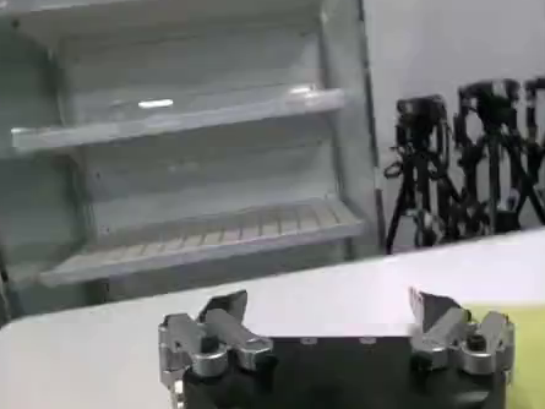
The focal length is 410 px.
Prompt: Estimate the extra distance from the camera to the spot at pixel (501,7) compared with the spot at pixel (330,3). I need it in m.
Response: Approx. 0.40 metres.

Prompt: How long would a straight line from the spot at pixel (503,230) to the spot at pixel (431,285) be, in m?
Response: Approx. 0.94 metres.

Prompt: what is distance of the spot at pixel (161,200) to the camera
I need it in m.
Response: Approx. 1.47 metres.

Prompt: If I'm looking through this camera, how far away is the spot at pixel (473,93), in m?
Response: Approx. 1.24 metres.

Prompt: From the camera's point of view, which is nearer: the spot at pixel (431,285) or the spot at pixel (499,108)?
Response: The spot at pixel (431,285).

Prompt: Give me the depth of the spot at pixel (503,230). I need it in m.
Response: Approx. 1.30 metres.

